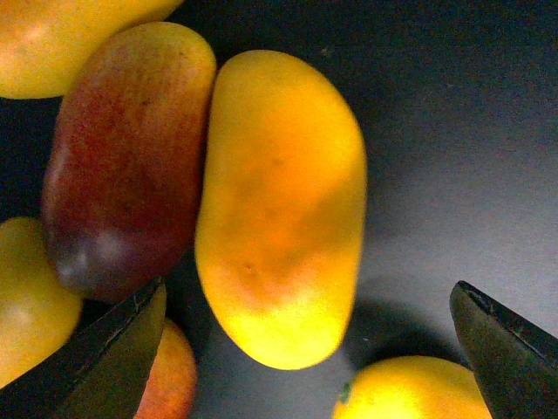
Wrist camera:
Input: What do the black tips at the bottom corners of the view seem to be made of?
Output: Rubber or plastic
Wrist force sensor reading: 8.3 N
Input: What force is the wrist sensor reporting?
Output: 8.3 N
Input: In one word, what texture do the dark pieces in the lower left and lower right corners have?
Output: Ridged
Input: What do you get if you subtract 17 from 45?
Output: Subtracting 17 from 45 gives 28.
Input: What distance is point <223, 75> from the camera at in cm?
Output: 12.7 cm
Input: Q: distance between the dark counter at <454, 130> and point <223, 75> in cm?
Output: 9.8 cm
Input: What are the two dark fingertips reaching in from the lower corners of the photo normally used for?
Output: They are used for gripping and holding objects.
